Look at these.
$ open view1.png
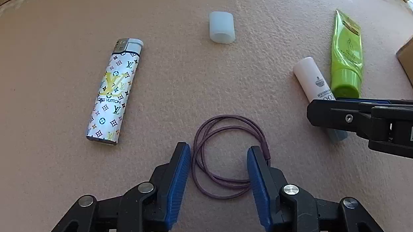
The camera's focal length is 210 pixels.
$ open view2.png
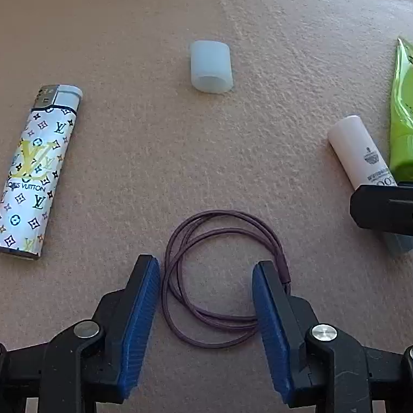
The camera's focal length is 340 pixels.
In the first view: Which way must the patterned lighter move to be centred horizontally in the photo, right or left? Right
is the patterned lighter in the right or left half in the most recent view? Left
